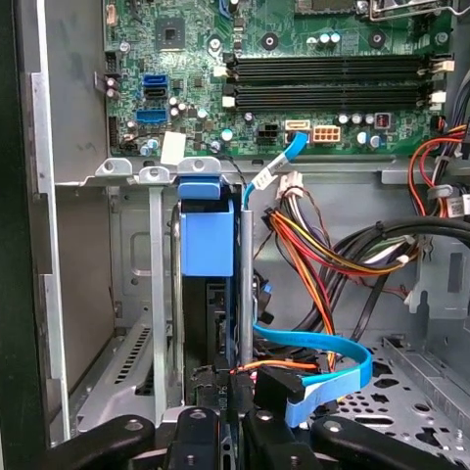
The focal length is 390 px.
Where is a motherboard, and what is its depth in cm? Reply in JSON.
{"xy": [237, 75], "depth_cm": 28.1}
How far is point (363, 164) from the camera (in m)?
0.298
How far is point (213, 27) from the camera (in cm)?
28.4
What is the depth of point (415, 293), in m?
0.257
